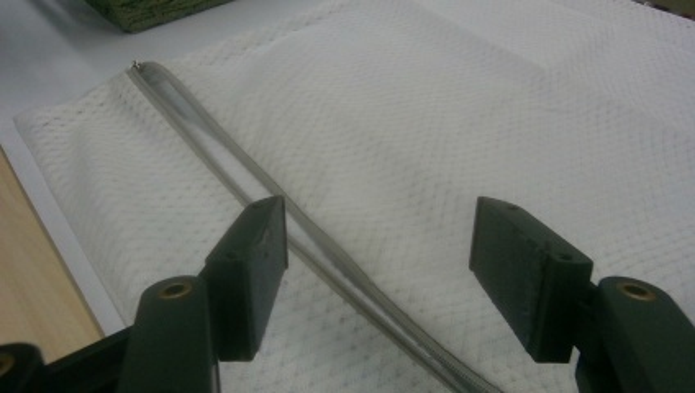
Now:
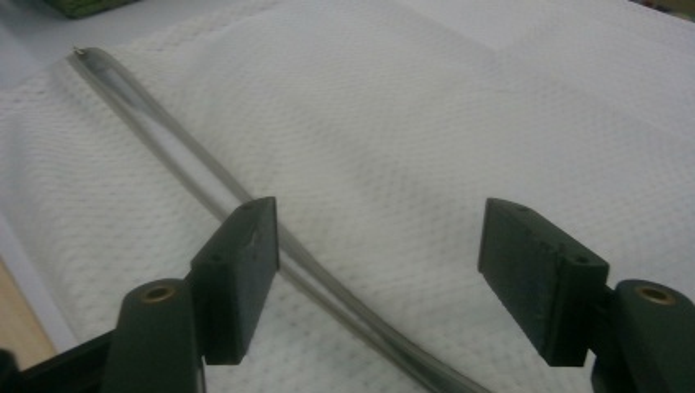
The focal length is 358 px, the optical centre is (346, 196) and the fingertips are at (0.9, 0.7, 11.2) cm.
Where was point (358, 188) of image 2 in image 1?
[410, 207]
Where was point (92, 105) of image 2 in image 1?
[150, 118]
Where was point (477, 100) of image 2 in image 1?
[528, 119]
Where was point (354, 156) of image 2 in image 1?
[406, 174]
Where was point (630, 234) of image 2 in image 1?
out of view
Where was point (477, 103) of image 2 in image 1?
[528, 122]
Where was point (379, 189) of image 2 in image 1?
[432, 208]
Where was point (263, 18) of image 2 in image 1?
[308, 33]
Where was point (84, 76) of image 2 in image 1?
[142, 89]
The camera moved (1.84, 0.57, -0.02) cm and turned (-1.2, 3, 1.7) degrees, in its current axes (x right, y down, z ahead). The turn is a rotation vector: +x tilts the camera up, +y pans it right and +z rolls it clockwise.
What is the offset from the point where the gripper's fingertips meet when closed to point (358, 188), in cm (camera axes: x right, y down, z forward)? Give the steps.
In image 1: (410, 207)
Lens distortion: small
With the camera's turn undone = (410, 207) rotated by (1.2, -3, -1.7) degrees = (391, 198)
Disparity in x = 391 - 358 = 33 px
Pixels from centre = 391 - 346 = 45 px
Depth = (focal length * move right - pixels from centre * move ahead) / disparity = (358 * 1.84 - 45 * (-0.02)) / 33 = (658.72 - (-0.9)) / 33 = 659.62 / 33 = 20.0 cm
Right of the camera = (x - centre x) * depth / focal length = (358 - 346) * 20.0 / 358 = 0.7 cm
Down from the camera = (y - centre y) * depth / focal length = (188 - 196) * 20.0 / 358 = -0.4 cm
From the fingertips = (right, down, depth) - fingertips = (0.7, -0.4, 20.0) - (0.9, 0.7, 11.2) = (-0.2, -1.1, 8.8) cm
If I closed now, would that point be between the fingertips? no
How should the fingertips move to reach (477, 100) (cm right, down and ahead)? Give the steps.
In image 1: (528, 119)
Lens distortion: small
With the camera's turn undone = (528, 119) rotated by (1.2, -3, -1.7) degrees = (503, 108)
Disparity in x = 503 - 477 = 26 px
Pixels from centre = 503 - 346 = 157 px
Depth = (focal length * move right - pixels from centre * move ahead) / disparity = (358 * 1.84 - 157 * (-0.02)) / 26 = (658.72 - (-3.14)) / 26 = 661.86 / 26 = 25.5 cm
Right of the camera = (x - centre x) * depth / focal length = (477 - 346) * 25.5 / 358 = 9.3 cm
Down from the camera = (y - centre y) * depth / focal length = (100 - 196) * 25.5 / 358 = -6.8 cm
From the fingertips = (right, down, depth) - fingertips = (9.3, -6.8, 25.5) - (0.9, 0.7, 11.2) = (8.4, -7.5, 14.3) cm
If I closed now, would that point be between the fingertips? no
